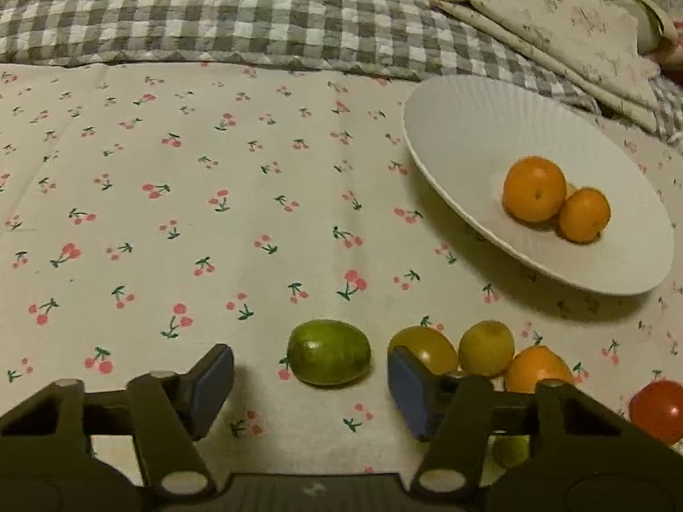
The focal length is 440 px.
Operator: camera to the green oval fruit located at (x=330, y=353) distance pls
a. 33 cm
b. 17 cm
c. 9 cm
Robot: b
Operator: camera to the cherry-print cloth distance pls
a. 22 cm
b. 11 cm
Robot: a
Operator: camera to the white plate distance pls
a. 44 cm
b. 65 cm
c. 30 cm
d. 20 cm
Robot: c
